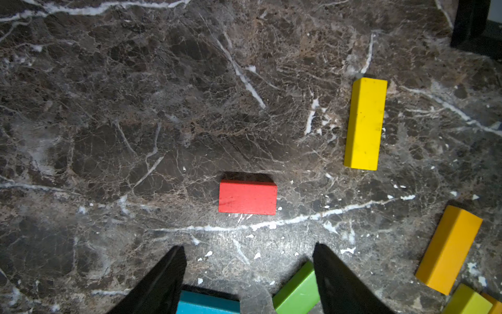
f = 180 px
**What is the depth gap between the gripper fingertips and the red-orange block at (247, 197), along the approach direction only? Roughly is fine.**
0.08 m.

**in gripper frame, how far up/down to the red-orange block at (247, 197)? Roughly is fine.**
0.03 m down.

